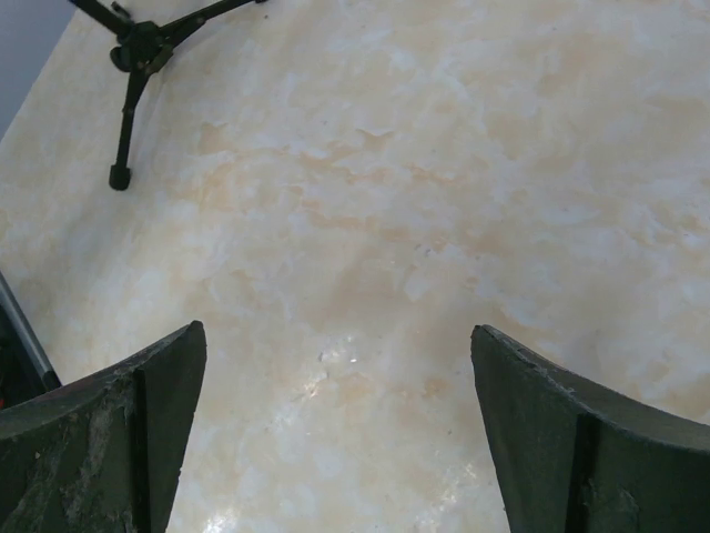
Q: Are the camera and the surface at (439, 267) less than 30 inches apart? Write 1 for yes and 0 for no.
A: 1
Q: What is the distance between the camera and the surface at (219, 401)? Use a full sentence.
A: From where the picture was taken, the surface at (219, 401) is about 12 inches away.
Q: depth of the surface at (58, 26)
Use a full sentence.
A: The camera sees the surface at (58, 26) at a depth of 22 inches.
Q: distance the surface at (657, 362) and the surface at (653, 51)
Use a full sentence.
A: The straight-line distance between the surface at (657, 362) and the surface at (653, 51) is 6 inches.
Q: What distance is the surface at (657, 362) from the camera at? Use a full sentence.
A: Measured from the camera, the surface at (657, 362) is 8 inches away.
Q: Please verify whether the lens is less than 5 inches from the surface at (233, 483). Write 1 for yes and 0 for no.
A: 0
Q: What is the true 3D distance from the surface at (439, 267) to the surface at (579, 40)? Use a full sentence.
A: distance from the surface at (439, 267) to the surface at (579, 40) is roughly 6 inches
